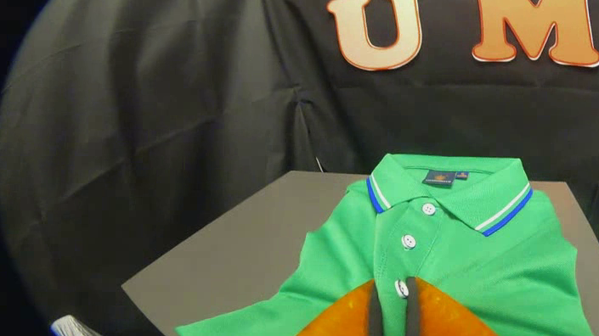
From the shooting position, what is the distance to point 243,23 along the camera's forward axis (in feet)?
2.646

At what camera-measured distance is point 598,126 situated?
0.386 meters

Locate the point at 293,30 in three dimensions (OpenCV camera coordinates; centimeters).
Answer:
(-6.2, -54.0, 85.2)

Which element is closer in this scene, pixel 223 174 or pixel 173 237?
pixel 173 237

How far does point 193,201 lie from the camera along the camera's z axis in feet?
2.549

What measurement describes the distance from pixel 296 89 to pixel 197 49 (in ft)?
1.317

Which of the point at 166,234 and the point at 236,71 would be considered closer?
the point at 166,234

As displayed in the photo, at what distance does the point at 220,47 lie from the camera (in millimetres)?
774

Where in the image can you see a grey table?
(243,256)

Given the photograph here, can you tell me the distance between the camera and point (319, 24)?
799mm

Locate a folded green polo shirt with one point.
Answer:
[489,273]

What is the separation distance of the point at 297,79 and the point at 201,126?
382mm

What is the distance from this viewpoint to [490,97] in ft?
1.890

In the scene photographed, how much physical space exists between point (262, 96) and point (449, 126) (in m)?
0.604

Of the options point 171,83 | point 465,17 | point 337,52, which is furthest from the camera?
point 337,52

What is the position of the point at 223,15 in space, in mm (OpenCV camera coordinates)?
(-309, -560, 755)

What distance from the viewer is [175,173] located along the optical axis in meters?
0.731

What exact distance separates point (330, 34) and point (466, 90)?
1.559ft

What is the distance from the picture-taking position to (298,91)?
3.092 feet
